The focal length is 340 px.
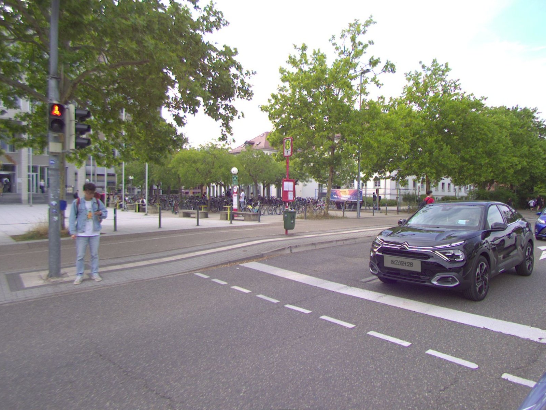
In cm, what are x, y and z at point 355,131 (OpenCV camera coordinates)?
(429, -367, 1731)

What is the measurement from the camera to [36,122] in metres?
12.7

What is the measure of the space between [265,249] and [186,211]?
15466mm

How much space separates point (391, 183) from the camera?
5136 centimetres

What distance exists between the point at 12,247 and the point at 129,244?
111 inches

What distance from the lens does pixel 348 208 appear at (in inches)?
1187

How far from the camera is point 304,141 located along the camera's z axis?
2027 cm

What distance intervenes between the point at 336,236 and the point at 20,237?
34.4ft

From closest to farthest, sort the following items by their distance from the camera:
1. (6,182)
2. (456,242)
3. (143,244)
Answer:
1. (456,242)
2. (143,244)
3. (6,182)

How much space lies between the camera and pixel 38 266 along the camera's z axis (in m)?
7.55

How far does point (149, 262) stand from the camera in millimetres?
8029

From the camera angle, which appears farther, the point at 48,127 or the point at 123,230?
the point at 123,230

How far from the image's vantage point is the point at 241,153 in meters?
32.0

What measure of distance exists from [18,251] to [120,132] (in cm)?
753

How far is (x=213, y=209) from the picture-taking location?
1200 inches

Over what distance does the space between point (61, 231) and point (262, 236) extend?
5732mm

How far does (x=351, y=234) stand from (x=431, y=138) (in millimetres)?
15635

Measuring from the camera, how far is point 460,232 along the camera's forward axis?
17.0ft

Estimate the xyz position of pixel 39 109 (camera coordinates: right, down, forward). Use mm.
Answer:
(-8362, -3314, 12528)

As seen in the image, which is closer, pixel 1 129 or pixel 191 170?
pixel 1 129

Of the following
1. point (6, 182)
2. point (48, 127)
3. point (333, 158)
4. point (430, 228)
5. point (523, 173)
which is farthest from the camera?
point (6, 182)

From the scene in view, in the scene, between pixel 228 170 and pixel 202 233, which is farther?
pixel 228 170

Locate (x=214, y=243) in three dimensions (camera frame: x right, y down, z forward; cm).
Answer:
(-169, 108, 996)
